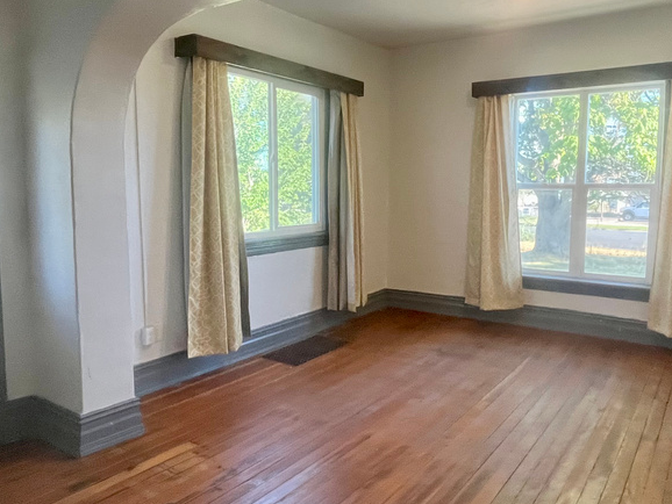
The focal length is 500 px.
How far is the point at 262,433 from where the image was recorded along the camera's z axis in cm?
273

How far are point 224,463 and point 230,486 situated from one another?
0.64 ft

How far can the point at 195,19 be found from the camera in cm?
332

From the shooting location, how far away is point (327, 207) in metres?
4.49

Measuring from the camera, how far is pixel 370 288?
17.0 feet

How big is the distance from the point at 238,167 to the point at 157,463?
6.75 ft

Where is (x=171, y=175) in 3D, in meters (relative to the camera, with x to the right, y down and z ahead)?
(-1.03, -0.49, 3.32)

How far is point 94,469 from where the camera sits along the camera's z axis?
2.44 m

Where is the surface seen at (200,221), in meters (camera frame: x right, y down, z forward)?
(-0.85, -0.20, 3.31)

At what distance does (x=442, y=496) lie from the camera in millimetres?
2123

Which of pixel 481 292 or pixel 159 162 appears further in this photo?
pixel 481 292

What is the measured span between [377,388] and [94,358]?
1637mm

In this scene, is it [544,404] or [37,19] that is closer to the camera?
[37,19]

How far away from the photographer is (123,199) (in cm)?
263

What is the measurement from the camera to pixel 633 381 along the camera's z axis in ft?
10.6

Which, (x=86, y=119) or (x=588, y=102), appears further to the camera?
(x=588, y=102)

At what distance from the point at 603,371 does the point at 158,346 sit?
3.01 meters

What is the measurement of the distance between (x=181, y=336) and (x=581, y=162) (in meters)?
3.50

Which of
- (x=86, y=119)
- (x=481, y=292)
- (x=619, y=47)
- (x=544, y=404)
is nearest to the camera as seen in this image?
(x=86, y=119)

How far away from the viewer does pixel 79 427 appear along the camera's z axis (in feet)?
8.36

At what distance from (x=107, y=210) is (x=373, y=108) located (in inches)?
121

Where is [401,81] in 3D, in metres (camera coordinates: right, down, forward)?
(0.70, -1.76, 5.08)

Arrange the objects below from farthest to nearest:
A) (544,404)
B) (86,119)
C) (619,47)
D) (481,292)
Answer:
(481,292) > (619,47) > (544,404) > (86,119)
